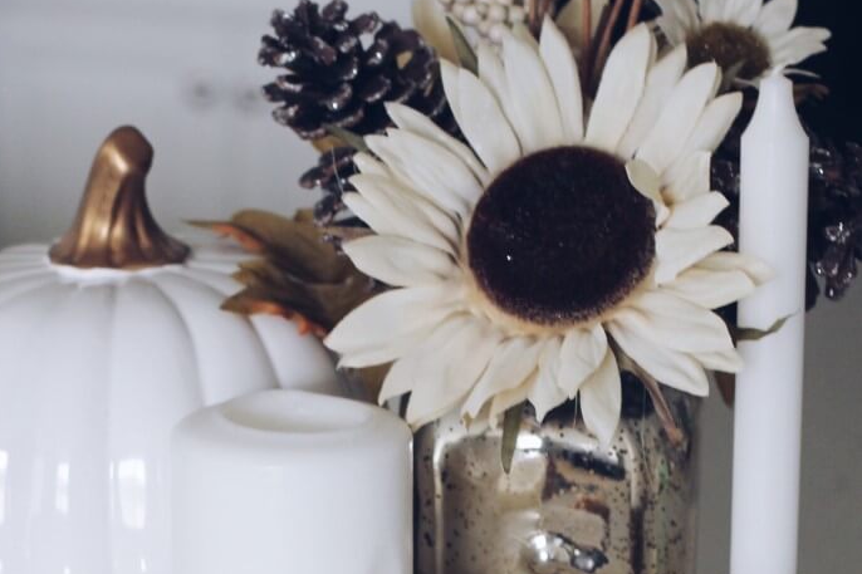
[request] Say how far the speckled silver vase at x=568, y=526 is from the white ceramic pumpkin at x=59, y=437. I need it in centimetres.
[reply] 17.9 centimeters.
